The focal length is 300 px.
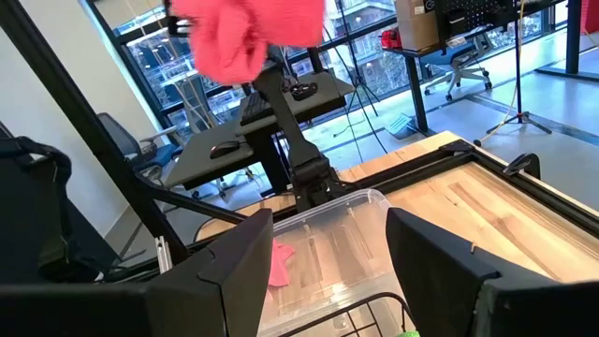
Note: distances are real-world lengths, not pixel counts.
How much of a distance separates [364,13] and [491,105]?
1.632 metres

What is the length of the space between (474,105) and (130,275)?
3.121m

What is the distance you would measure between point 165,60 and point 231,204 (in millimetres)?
1847

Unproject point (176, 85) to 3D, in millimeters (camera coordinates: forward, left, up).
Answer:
(3192, 1367, 881)

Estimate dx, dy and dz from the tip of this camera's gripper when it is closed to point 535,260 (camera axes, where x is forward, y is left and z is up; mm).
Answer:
(335, -329, -117)

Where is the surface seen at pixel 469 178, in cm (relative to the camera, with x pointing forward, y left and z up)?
(65.5, -35.4, -2.0)

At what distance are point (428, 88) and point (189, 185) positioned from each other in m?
3.187

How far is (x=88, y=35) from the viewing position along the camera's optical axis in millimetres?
2995

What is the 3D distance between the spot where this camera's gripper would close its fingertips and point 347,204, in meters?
0.392

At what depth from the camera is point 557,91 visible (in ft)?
8.561

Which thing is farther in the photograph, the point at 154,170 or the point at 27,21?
the point at 154,170

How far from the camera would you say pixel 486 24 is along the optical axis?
2.087 meters

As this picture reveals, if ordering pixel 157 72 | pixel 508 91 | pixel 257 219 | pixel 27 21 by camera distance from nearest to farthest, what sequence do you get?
pixel 257 219, pixel 27 21, pixel 508 91, pixel 157 72

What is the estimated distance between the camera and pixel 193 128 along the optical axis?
3.191 m

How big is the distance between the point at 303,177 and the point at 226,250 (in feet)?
1.915

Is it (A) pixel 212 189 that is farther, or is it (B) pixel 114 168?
(A) pixel 212 189

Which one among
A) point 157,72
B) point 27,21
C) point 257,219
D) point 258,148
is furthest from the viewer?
point 157,72

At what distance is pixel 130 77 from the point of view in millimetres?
3321

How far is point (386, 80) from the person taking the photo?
359.0 cm

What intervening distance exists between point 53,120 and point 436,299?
3.517m

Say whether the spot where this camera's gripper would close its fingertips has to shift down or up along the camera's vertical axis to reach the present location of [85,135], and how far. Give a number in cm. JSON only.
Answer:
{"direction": "up", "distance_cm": 8.3}

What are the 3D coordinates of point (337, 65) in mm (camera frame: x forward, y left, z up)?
(3483, -363, 1194)

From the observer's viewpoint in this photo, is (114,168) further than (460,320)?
Yes

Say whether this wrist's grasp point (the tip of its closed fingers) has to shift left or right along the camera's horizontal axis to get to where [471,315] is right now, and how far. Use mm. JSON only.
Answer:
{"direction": "right", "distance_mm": 23}

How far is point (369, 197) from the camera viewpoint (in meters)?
0.480

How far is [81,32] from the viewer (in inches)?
116.37

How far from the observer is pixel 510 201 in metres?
0.558
